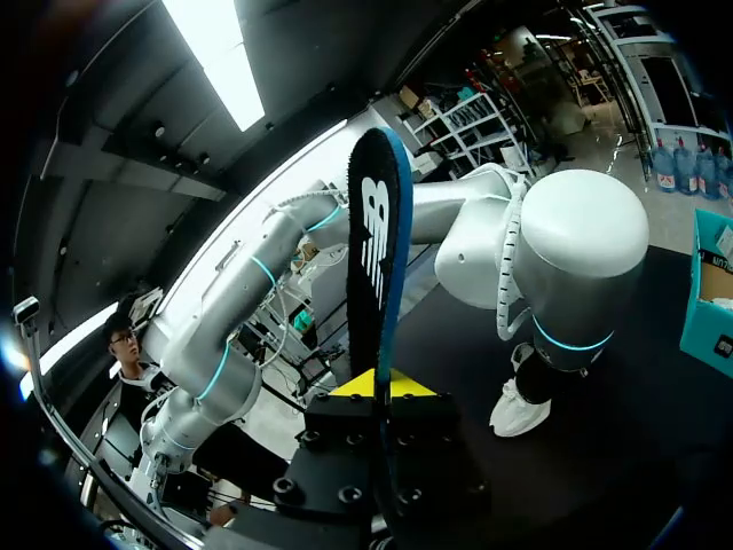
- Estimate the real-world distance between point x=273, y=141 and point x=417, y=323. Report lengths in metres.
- They're about 4.763 m apart.
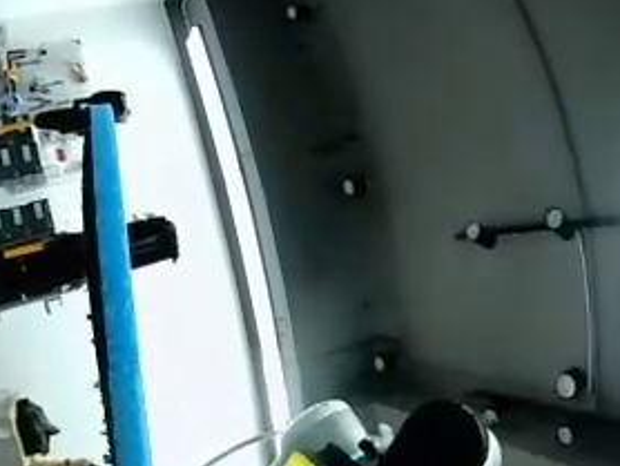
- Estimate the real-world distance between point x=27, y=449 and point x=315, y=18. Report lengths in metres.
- They're about 3.563 m apart.
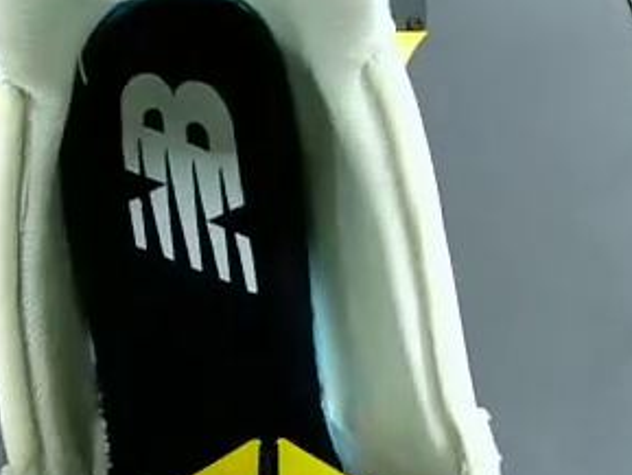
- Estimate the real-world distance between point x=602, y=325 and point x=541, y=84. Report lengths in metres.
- They're about 0.113 m apart.
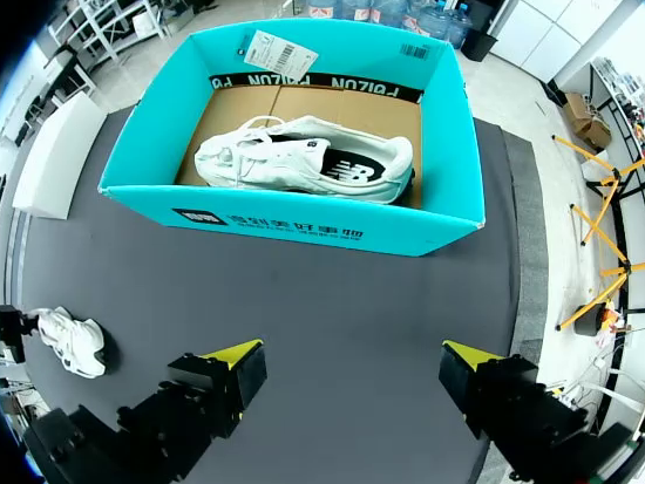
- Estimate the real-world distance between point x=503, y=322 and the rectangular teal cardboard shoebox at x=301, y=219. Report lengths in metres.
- They're about 0.340 m apart.
